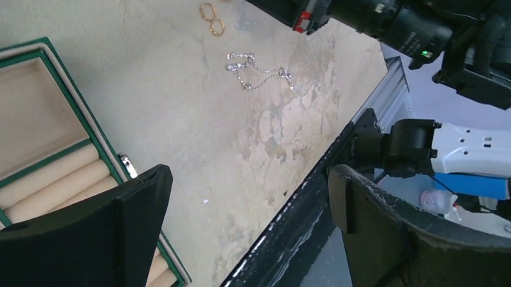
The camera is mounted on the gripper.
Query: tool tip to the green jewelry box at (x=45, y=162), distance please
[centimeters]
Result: 15.0
